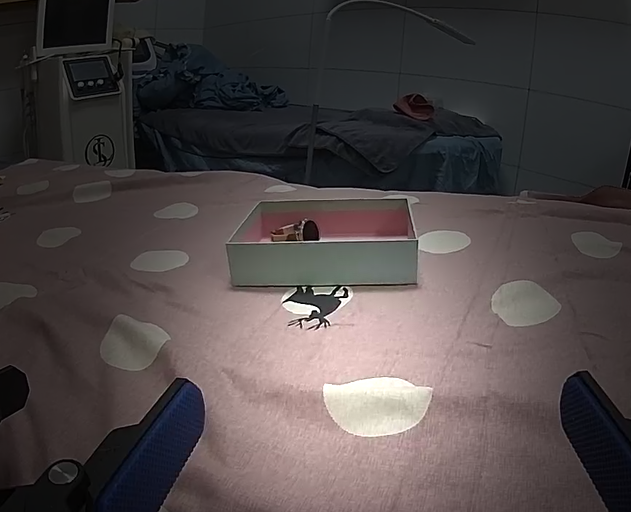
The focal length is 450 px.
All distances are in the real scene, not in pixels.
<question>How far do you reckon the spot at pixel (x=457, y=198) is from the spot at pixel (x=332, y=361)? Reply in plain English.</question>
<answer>The Euclidean distance from the spot at pixel (x=457, y=198) to the spot at pixel (x=332, y=361) measures 454 mm.</answer>
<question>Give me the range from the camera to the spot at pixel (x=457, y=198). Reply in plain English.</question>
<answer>Relative to the camera, the spot at pixel (x=457, y=198) sits at a depth of 691 mm.</answer>
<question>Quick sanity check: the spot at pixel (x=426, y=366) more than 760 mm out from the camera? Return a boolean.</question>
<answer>false</answer>
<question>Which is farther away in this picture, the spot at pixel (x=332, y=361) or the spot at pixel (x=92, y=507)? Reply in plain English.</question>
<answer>Between the spot at pixel (x=332, y=361) and the spot at pixel (x=92, y=507), the more distant from the lens is the spot at pixel (x=332, y=361).</answer>
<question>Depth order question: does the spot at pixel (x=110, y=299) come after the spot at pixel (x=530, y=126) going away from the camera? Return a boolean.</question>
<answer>false</answer>
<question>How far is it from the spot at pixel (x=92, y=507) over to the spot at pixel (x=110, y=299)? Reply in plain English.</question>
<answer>Straight-line distance, the spot at pixel (x=92, y=507) to the spot at pixel (x=110, y=299): 392 mm.</answer>
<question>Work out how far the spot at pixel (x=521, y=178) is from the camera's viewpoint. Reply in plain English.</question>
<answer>The image puts the spot at pixel (x=521, y=178) at a depth of 1518 mm.</answer>
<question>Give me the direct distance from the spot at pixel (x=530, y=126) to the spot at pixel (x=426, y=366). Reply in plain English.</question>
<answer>From the spot at pixel (x=530, y=126) to the spot at pixel (x=426, y=366) it is 1429 mm.</answer>
